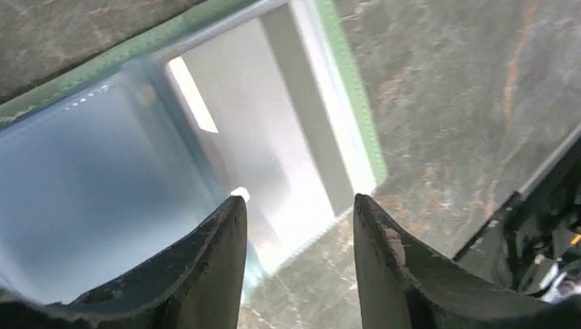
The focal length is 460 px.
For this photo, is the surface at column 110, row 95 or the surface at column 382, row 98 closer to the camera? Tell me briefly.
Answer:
The surface at column 110, row 95 is the nearer one.
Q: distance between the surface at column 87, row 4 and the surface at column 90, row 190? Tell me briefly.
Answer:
Straight line: 5.2 cm.
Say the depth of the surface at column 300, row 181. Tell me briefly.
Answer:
It's roughly 17.3 cm from the lens.
